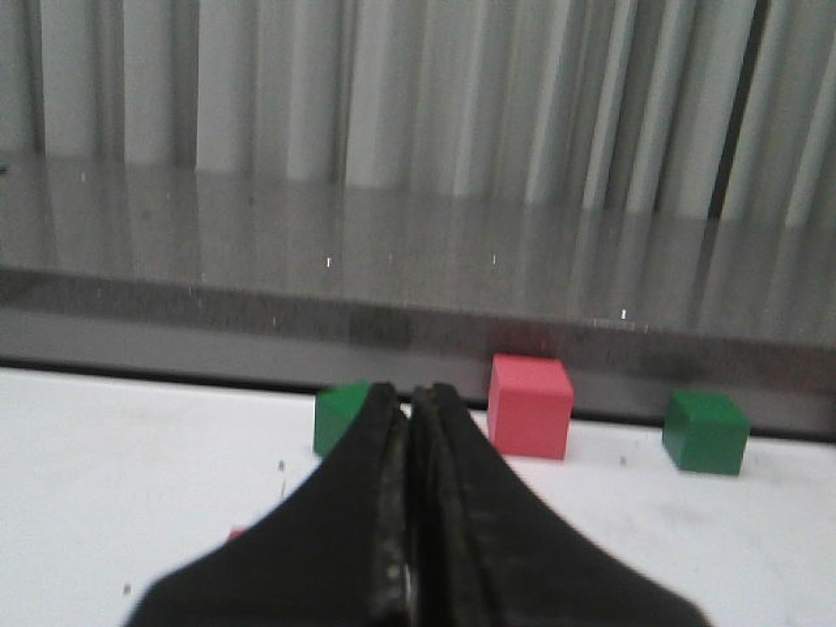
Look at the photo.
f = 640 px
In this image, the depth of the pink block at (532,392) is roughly 51.0cm.
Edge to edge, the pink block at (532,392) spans 6.6cm.
